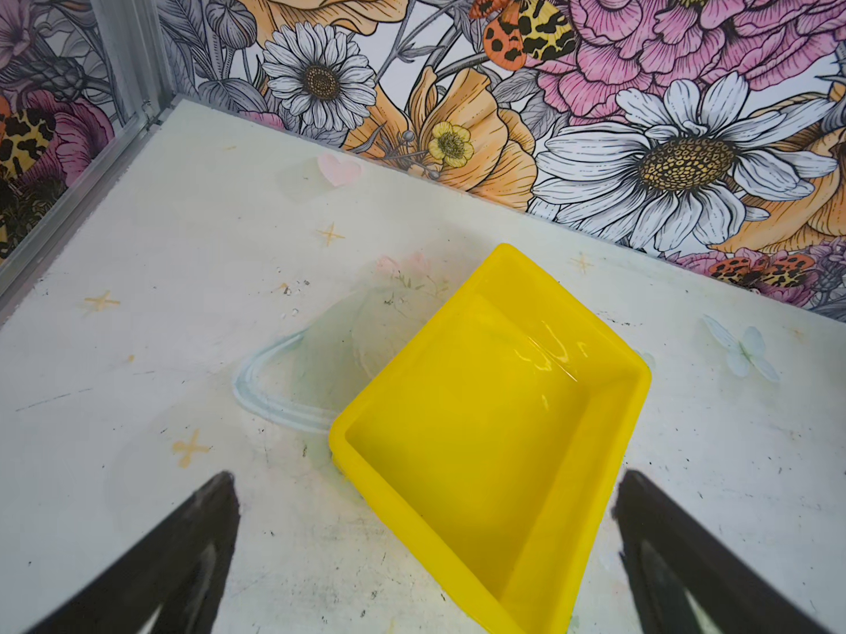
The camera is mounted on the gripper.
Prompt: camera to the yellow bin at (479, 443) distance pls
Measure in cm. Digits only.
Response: 34.7

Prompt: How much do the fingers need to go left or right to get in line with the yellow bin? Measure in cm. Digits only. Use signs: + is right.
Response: 4.8

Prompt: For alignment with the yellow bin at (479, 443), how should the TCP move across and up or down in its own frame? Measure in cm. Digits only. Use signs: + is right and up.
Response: (4.8, -19.2)

